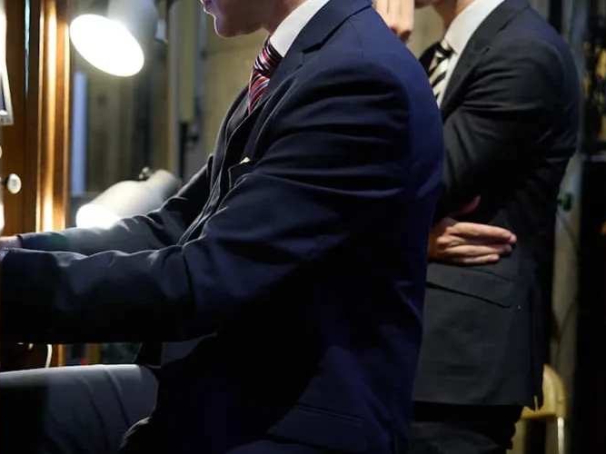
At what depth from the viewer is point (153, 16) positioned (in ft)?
5.73

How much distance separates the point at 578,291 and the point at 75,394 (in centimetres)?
198

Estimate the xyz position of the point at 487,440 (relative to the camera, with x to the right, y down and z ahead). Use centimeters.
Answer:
(31, 36, 155)

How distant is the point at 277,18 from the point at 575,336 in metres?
1.91

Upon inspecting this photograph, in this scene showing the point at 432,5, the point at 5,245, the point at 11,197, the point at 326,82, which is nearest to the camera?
the point at 326,82

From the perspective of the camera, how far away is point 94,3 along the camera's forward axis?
1.68 meters

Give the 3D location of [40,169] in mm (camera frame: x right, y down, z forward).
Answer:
(-411, -90, 1431)

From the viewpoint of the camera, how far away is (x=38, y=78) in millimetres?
1412

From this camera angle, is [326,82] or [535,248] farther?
[535,248]

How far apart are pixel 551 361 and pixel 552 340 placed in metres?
0.07

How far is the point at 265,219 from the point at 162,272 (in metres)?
0.11

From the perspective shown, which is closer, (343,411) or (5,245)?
(343,411)

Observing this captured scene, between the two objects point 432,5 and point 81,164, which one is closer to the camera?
point 432,5

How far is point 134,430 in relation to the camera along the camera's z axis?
1.04 m

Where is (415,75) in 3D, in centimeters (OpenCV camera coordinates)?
(12, -17, 100)

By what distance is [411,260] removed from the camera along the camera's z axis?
3.35 ft

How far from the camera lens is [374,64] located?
932 millimetres

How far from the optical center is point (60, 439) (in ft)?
3.62

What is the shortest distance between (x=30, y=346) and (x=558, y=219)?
5.92 ft

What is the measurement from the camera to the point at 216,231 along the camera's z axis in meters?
0.88

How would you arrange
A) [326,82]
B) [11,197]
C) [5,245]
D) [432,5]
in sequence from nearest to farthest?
[326,82] < [5,245] < [11,197] < [432,5]

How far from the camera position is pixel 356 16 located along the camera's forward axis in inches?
42.0
